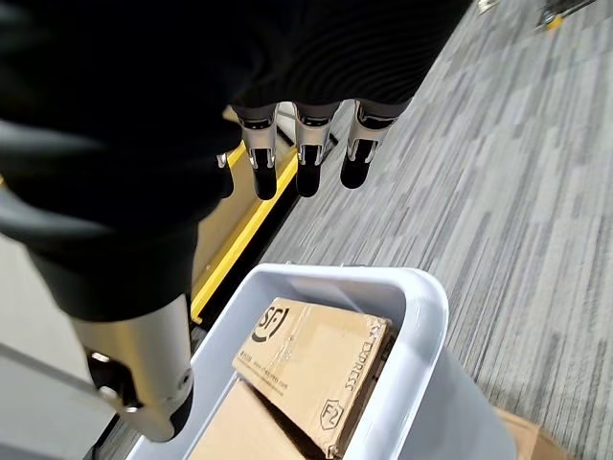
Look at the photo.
Q: Say the depth of point (x=434, y=234).
A: 34.7 inches.
Q: How far back from the lens is point (x=297, y=41)?
A: 2.6 inches.
Q: Please determine how far apart point (x=507, y=328) and point (x=434, y=234) are.
A: 13.8 inches.
Q: From the camera, how far is point (x=339, y=231)?
A: 51.9 inches.
Q: How far is point (x=594, y=218) from where the picture was taken?
A: 23.0 inches.
